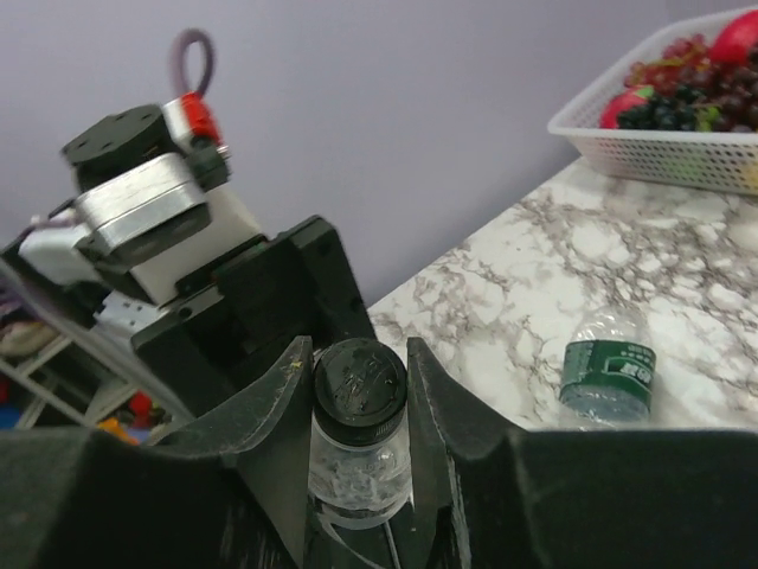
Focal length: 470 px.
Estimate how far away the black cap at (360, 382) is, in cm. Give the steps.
Physical span ≈ 3.1 cm
Endpoints: (360, 339), (360, 445)
Span in the image = 445 - 339 = 106 px
Distance from the camera = focal length * physical span / span in the image = 470 * 3.1 / 106 = 13.7 cm
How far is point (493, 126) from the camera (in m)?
0.746
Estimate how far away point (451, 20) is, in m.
0.667
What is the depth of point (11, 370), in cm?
210.1
